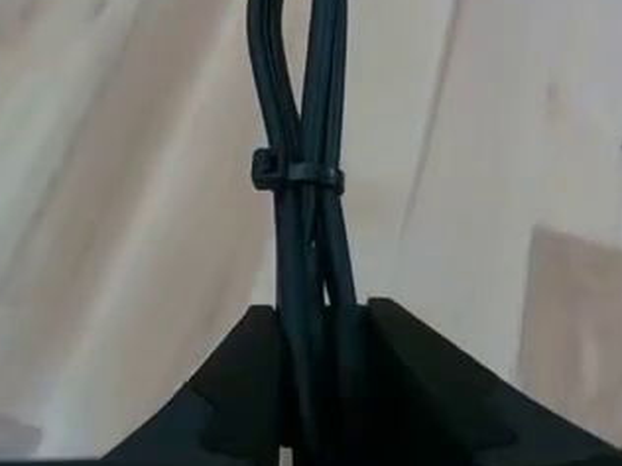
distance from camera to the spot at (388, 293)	21.4 cm
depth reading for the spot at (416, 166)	23.8 cm
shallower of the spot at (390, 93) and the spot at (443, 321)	The spot at (443, 321)
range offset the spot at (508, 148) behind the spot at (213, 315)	4.7 cm
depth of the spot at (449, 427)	6.5 cm
